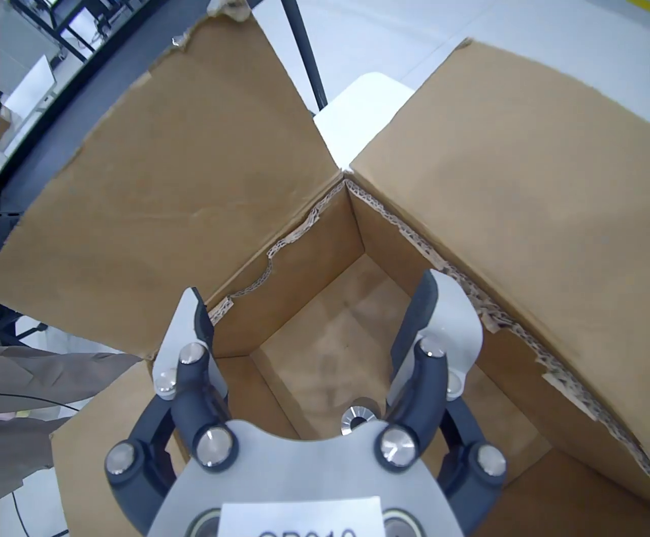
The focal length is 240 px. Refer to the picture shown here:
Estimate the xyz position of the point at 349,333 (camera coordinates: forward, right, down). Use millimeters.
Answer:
(318, 40, 88)

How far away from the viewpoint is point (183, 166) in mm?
145

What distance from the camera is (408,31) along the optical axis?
1152 mm

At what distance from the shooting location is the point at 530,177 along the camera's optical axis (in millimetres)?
133

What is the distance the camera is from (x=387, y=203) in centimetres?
16.9

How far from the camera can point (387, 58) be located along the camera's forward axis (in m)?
1.135

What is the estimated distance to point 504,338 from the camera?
0.155 m

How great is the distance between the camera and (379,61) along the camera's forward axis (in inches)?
44.93

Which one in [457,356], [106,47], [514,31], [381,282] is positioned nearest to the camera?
[457,356]

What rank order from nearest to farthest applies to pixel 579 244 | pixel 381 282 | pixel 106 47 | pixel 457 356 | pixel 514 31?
pixel 457 356
pixel 579 244
pixel 381 282
pixel 106 47
pixel 514 31

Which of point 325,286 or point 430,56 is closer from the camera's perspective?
point 325,286

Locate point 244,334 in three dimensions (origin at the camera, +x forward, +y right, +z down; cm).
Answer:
(29.6, -9.0, 8.3)

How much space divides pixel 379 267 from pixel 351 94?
0.322 m

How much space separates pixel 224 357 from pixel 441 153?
31.4 cm

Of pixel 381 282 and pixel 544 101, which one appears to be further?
pixel 381 282

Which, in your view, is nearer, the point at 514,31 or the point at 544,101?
the point at 544,101

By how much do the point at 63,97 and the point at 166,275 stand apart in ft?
1.981

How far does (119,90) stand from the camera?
38.4 centimetres

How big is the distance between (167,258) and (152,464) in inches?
5.68

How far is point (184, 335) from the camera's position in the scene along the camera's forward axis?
0.093 meters

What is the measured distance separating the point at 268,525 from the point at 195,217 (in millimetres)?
167

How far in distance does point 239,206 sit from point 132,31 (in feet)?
2.007

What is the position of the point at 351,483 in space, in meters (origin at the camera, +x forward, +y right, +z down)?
(0.056, 0.008, 0.051)
